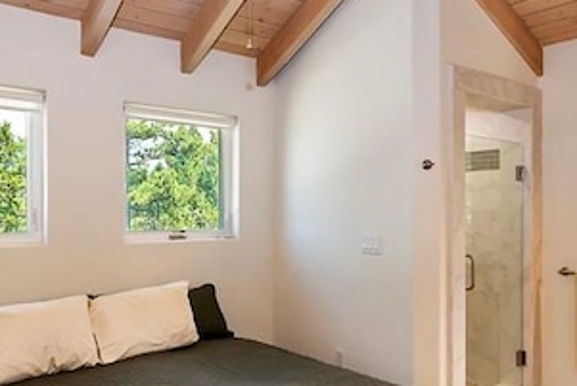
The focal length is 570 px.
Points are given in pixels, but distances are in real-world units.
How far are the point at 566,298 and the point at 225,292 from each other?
2.20 m

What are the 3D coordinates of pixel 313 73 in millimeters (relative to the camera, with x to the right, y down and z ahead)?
(156, -764, 3711)

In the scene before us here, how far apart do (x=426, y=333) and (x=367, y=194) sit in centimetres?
83

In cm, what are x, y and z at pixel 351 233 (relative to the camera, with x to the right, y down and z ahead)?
(37, 24, 338)

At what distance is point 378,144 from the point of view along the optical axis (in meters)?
3.22

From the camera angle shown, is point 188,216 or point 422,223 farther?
point 188,216

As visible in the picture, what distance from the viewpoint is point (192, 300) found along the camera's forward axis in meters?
3.41

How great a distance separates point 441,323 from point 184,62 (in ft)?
7.26

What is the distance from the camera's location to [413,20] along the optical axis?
305 centimetres

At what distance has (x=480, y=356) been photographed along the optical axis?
3.83 metres

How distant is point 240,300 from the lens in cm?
388

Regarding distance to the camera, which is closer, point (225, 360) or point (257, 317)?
point (225, 360)

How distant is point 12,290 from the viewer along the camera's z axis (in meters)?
2.96

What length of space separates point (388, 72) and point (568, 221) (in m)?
1.56

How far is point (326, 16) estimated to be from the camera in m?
3.50

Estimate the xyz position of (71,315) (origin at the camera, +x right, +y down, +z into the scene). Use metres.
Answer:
(-1.08, 0.61, 2.76)

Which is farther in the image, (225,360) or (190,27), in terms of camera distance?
(190,27)

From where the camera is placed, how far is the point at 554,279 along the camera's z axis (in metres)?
3.69

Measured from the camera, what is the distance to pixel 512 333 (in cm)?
381

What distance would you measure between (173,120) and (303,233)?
44.5 inches

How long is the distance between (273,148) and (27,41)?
1.72m
